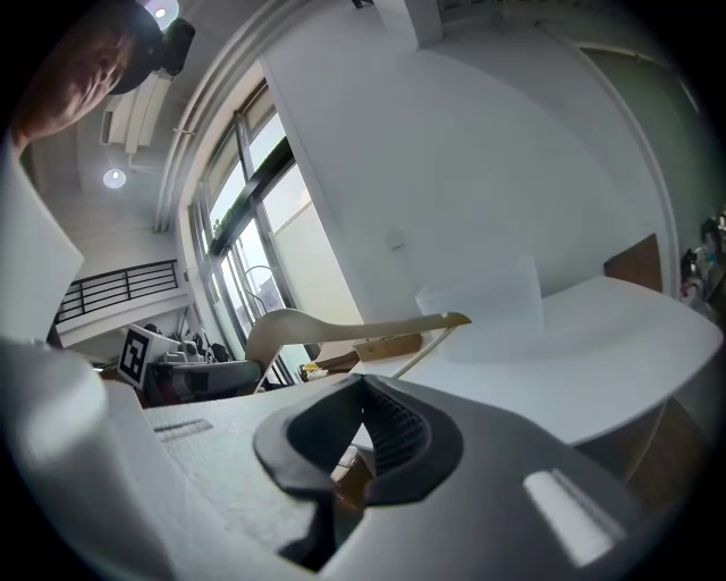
[INFO] distance from camera to the point at (503, 243): 69.8cm.
[INFO] distance from camera to the point at (326, 293): 157.3cm.
[INFO] distance from camera to the point at (283, 219): 168.5cm.
[INFO] distance from camera to the point at (523, 251): 66.0cm.
[INFO] distance from camera to the point at (288, 139): 103.4cm.
[INFO] distance from camera to the point at (524, 287): 36.0cm.
[INFO] the point at (337, 148) to the point at (503, 243) straight line: 112.1cm.
